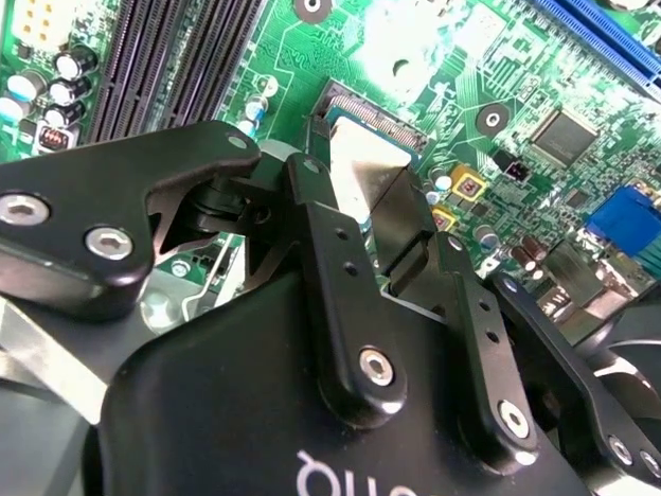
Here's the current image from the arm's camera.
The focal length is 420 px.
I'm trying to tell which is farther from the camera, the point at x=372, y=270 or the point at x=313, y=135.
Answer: the point at x=313, y=135
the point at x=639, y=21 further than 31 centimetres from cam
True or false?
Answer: false
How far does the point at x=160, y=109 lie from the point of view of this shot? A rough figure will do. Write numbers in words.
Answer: fourteen centimetres
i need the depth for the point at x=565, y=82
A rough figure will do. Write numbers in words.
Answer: fifteen centimetres
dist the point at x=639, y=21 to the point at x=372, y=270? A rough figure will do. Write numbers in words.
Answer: thirteen centimetres
